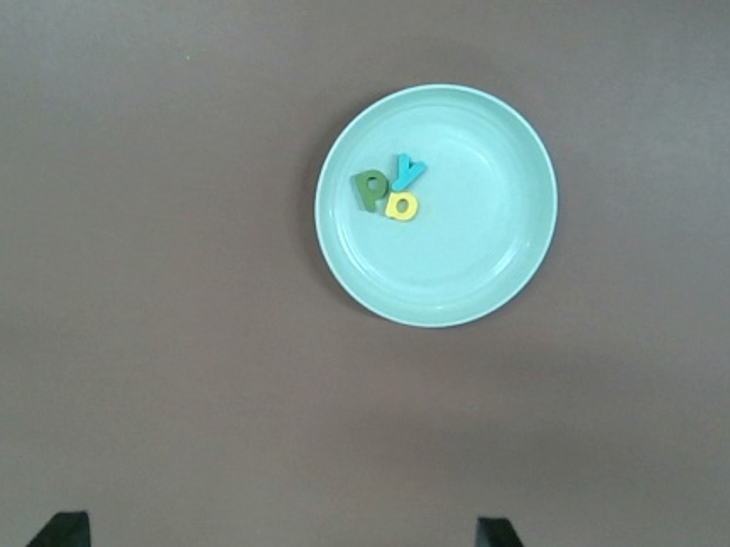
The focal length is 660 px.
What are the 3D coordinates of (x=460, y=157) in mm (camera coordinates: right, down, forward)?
(79, -96, 552)

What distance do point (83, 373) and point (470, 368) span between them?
0.349m

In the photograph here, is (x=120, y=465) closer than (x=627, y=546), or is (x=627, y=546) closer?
(x=120, y=465)

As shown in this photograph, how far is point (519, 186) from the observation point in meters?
0.556

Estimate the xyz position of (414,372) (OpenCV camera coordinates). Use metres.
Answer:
(0.045, 0.090, 0.593)

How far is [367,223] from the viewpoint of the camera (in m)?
0.557

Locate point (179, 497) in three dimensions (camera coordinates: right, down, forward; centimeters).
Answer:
(-17.5, 21.2, 60.4)

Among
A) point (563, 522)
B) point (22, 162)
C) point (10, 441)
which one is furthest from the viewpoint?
point (563, 522)

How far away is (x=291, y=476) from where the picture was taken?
606 mm

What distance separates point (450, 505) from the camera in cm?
62.3

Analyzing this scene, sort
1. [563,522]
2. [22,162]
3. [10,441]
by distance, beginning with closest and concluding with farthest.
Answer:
[22,162]
[10,441]
[563,522]

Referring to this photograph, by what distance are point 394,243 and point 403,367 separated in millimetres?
114

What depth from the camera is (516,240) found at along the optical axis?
1.849 feet

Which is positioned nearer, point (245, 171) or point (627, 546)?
point (245, 171)

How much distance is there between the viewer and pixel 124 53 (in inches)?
20.46

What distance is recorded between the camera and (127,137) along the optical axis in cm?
53.3

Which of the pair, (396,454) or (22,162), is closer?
(22,162)

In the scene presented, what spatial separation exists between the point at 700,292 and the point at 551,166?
181 mm

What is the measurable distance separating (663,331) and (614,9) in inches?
11.09

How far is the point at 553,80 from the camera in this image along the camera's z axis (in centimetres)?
55.0

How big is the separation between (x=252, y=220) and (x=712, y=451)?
1.585ft

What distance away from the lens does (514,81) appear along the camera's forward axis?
0.548 m

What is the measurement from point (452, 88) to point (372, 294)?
0.586ft
